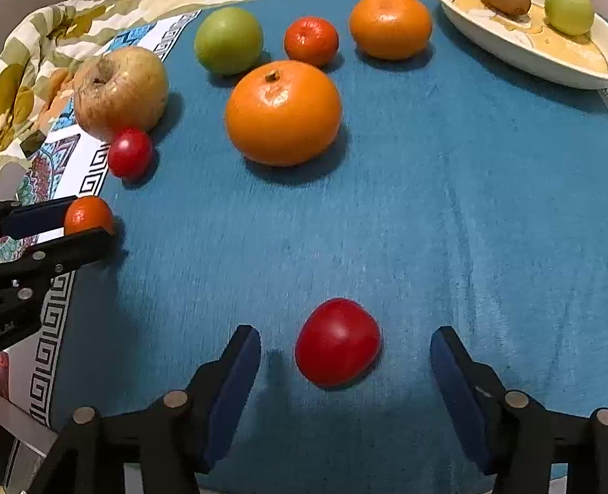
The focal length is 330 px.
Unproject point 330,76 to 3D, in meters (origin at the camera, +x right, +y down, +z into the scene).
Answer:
(0.015, -0.118, 0.208)

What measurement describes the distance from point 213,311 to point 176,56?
0.816ft

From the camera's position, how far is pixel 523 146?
0.527 ft

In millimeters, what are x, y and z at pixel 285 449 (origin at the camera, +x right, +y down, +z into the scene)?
(-10, 85, 122)

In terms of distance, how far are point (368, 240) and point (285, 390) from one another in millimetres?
78

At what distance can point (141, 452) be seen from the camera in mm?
57

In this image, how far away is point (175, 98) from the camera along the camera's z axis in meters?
0.230

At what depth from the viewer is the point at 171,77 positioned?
246 millimetres

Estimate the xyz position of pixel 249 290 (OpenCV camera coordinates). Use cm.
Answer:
(-2.6, 2.0, 15.5)

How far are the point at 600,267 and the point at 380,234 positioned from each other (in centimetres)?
12.4

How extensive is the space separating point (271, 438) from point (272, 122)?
13.9cm

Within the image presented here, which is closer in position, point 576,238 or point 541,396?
point 541,396

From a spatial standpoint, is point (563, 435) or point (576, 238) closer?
point (563, 435)

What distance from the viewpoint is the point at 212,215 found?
0.176 m

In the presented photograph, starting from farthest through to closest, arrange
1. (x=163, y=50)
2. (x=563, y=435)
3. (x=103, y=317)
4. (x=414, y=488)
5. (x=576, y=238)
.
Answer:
(x=163, y=50)
(x=103, y=317)
(x=576, y=238)
(x=414, y=488)
(x=563, y=435)

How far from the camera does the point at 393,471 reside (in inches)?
4.33

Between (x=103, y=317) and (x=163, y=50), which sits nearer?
(x=103, y=317)

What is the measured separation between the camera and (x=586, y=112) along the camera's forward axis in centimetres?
16.4

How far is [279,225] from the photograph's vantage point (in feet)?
0.545

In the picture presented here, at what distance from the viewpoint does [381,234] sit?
0.154 meters

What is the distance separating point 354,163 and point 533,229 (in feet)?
0.335

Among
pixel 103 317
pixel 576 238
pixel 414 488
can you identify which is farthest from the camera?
pixel 103 317

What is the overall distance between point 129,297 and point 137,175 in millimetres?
77
